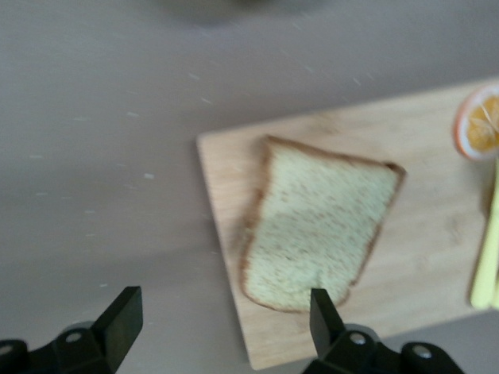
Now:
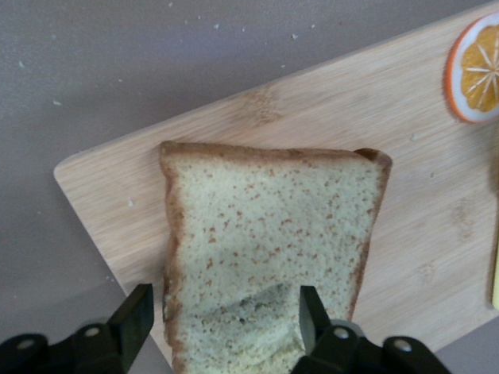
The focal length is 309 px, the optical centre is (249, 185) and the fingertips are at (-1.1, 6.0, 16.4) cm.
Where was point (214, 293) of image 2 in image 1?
[276, 234]
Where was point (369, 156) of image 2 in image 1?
[392, 167]
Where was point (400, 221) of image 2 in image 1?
[407, 219]
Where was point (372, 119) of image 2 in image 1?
[398, 143]
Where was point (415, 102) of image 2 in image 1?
[431, 137]
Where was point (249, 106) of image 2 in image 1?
[320, 121]
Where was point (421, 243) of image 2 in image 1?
[420, 238]
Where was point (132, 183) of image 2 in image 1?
[240, 156]
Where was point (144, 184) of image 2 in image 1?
[247, 158]
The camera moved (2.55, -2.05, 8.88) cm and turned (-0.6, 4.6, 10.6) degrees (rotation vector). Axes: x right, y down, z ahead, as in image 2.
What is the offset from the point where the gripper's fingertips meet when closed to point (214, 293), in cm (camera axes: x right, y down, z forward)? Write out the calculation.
Same point in image 1: (276, 234)
Lens distortion: small
Without the rotation = (276, 234) rotated by (0.6, -4.6, -10.6) degrees = (259, 227)
Parallax in y = 227 - 293 = -66 px
Pixels from centre = 227 - 185 = 42 px
Depth = (focal length * move down - pixels from centre * move ahead) / parallax = (309 * (-2.05) - 42 * 8.88) / (-66) = (-633.45 - 372.96) / (-66) = -1006.41 / (-66) = 15.2 cm
Right of the camera = (x - centre x) * depth / focal length = (214 - 249) * 15.2 / 309 = -1.7 cm
Down from the camera = (y - centre y) * depth / focal length = (293 - 185) * 15.2 / 309 = 5.3 cm
Offset = (right, down, depth) - fingertips = (-1.7, 5.3, 15.2) - (-1.1, 6.0, 16.4) = (-0.6, -0.7, -1.2) cm
Between the fingers? yes
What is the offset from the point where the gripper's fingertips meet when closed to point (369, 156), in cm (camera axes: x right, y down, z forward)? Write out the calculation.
Same point in image 1: (392, 167)
Lens distortion: small
Without the rotation = (392, 167) rotated by (0.6, -4.6, -10.6) degrees = (357, 141)
Parallax in y = 141 - 156 = -15 px
Pixels from centre = 141 - 185 = -44 px
Depth = (focal length * move down - pixels from centre * move ahead) / parallax = (309 * (-2.05) - (-44) * 8.88) / (-15) = (-633.45 - (-390.72)) / (-15) = -242.73 / (-15) = 16.2 cm
Right of the camera = (x - centre x) * depth / focal length = (369 - 249) * 16.2 / 309 = 6.3 cm
Down from the camera = (y - centre y) * depth / focal length = (156 - 185) * 16.2 / 309 = -1.5 cm
Offset = (right, down, depth) - fingertips = (6.3, -1.5, 16.2) - (-1.1, 6.0, 16.4) = (7.4, -7.5, -0.2) cm
Between the fingers? no
